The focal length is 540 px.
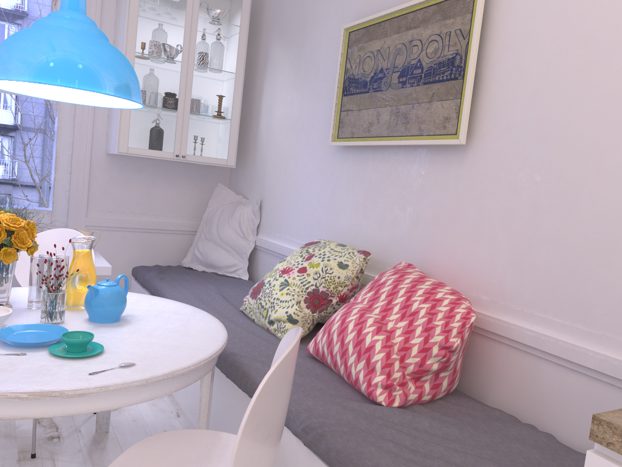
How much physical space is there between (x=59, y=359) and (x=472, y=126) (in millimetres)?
1658

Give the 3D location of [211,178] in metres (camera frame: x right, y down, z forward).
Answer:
(-0.77, -0.43, 4.20)

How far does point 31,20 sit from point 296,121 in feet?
6.31

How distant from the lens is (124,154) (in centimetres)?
348

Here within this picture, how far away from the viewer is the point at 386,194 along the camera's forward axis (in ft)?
8.39

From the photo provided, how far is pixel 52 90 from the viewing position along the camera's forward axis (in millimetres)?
2260

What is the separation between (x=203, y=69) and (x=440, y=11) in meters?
1.93

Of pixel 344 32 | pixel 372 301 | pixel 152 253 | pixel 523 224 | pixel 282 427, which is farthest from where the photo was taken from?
pixel 152 253

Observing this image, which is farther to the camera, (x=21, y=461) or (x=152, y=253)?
(x=152, y=253)

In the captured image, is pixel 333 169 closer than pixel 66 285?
No

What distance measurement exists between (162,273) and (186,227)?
0.63 metres

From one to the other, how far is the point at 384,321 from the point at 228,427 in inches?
31.5

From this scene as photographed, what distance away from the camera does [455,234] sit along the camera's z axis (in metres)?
2.16

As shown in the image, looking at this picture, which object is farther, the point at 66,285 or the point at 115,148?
the point at 115,148

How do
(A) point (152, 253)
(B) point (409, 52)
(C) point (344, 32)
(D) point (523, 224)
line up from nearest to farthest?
(D) point (523, 224) < (B) point (409, 52) < (C) point (344, 32) < (A) point (152, 253)

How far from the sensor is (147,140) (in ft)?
11.6

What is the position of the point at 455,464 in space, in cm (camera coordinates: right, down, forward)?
(39, 62, 144)

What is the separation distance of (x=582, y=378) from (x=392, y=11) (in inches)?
68.7

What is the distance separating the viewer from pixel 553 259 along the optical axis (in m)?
1.78

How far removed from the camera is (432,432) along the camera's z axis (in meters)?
1.62

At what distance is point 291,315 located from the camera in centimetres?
235

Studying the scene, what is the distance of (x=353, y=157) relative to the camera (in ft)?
9.24

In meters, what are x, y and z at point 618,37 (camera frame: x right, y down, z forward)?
(0.93, -0.59, 1.63)
